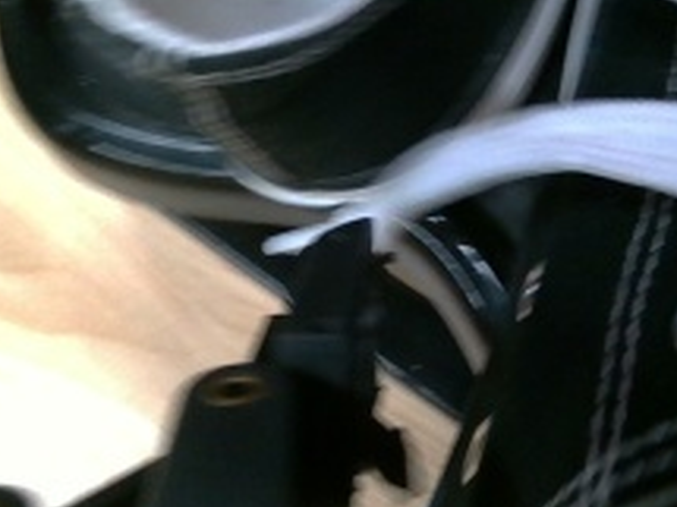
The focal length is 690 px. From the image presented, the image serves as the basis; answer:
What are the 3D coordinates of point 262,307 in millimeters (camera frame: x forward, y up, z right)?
(266, -20, -28)

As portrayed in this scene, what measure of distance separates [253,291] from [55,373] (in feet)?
0.250

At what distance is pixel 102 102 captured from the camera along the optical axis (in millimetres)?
177

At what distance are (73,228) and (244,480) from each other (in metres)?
0.244

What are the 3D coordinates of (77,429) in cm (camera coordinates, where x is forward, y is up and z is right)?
(25.6, -6.2, -9.1)

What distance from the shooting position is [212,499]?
2.33 inches

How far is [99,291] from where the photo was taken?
274mm

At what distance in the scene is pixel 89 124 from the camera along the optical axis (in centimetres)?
17.8

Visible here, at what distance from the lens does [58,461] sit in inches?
9.93

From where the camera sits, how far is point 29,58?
0.187 m

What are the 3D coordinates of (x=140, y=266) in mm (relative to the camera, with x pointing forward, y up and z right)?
(276, -4, -76)

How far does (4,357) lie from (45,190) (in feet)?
0.223

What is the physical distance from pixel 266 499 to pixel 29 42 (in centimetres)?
16.7

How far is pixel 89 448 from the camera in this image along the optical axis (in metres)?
0.253

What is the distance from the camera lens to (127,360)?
263 mm

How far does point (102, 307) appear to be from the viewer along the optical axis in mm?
271
